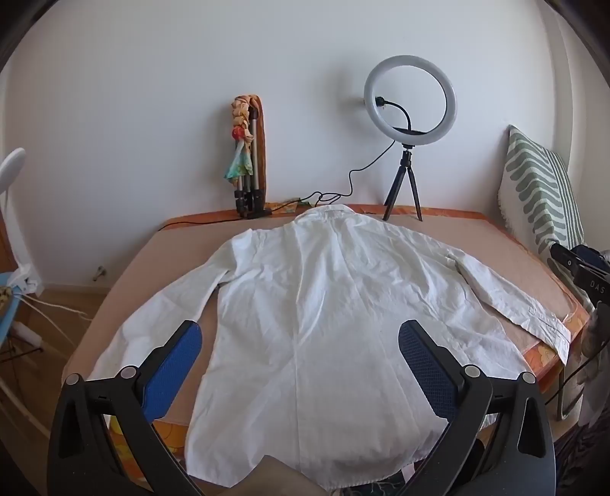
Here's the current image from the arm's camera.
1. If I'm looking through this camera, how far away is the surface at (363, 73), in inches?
19.0 inches
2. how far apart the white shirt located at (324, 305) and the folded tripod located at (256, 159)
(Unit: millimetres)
425 millimetres
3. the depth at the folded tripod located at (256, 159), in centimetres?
56.5 centimetres
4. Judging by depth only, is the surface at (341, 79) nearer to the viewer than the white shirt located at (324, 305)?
nope
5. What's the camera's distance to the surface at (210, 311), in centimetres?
31.8 centimetres
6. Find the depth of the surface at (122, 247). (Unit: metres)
0.733 metres
